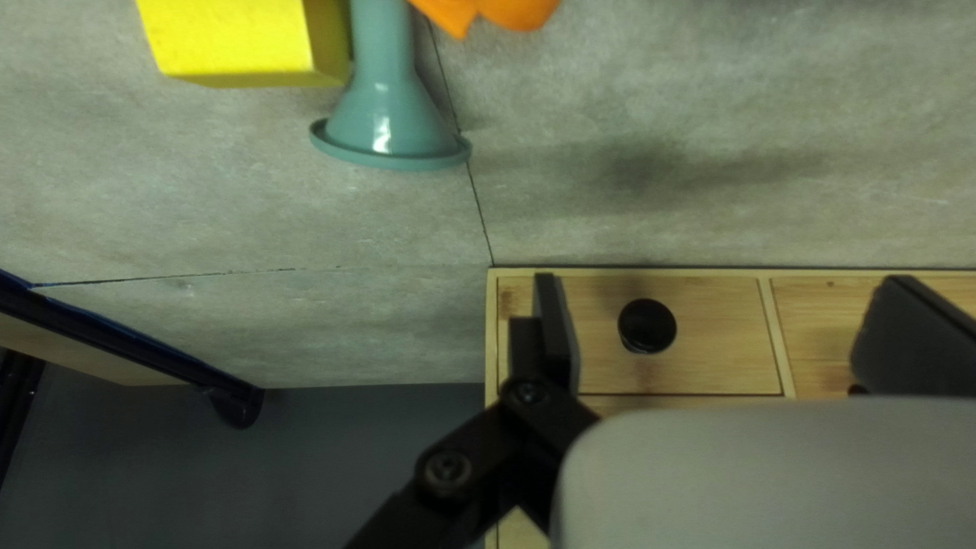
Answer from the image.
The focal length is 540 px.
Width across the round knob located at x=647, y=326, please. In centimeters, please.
3.1 cm
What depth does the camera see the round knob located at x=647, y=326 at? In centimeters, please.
28.7 cm
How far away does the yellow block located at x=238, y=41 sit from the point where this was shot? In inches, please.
5.1 in
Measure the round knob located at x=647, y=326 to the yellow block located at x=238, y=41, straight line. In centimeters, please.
22.8 cm
